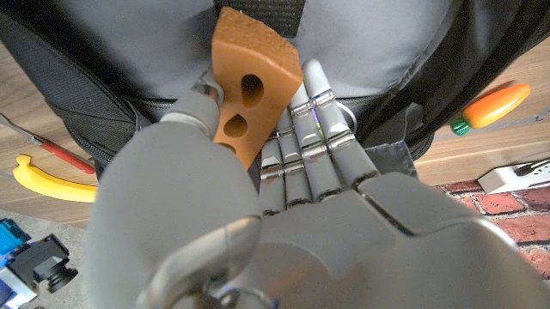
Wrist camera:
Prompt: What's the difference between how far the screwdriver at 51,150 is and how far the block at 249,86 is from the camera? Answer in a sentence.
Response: The distance from the camera to the screwdriver at 51,150 exceeds that to the block at 249,86 by 0.212 m.

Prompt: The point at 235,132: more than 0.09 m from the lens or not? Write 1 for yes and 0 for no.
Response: 1

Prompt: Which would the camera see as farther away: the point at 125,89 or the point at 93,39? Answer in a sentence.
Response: Between the point at 125,89 and the point at 93,39, the greater distance from the camera belongs to the point at 125,89.

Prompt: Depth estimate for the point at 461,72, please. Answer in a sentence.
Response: The point at 461,72 appears at a camera distance of 0.144 m.

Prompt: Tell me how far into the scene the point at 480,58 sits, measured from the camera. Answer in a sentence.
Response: The camera is separated from the point at 480,58 by 0.127 m.

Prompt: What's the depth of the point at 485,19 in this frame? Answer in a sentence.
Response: Looking through the camera, the point at 485,19 is about 0.119 m away.

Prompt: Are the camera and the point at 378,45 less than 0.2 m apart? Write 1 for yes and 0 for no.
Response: 1

